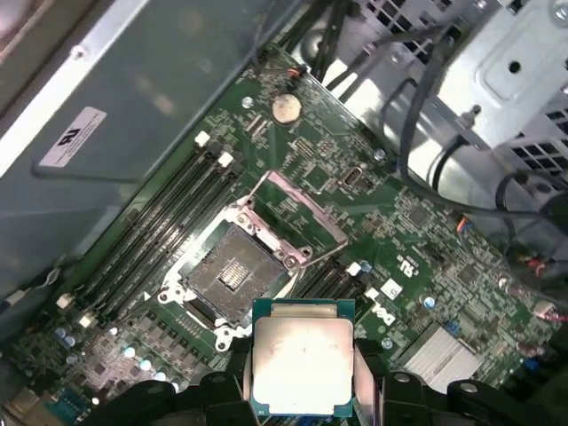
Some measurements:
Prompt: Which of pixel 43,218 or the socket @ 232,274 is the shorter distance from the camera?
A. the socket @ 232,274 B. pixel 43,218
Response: B.

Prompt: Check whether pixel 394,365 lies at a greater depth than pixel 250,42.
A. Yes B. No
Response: A.

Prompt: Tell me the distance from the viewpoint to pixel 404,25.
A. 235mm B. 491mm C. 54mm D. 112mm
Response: A.

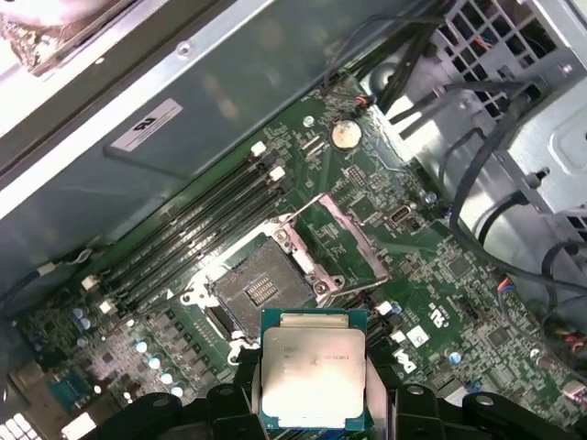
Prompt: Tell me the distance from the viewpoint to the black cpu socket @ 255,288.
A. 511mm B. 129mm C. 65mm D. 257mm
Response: D.

